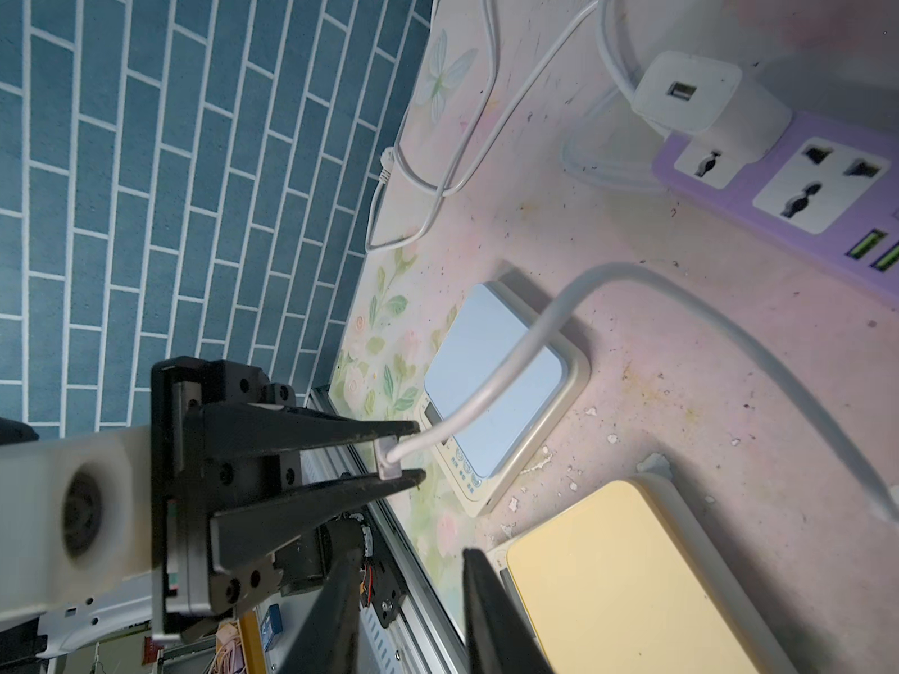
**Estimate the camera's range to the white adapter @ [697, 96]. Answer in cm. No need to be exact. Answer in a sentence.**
Measured from the camera, the white adapter @ [697, 96] is 17 cm away.

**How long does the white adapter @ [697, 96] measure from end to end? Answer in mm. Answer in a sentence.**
In real life, the white adapter @ [697, 96] is about 73 mm long.

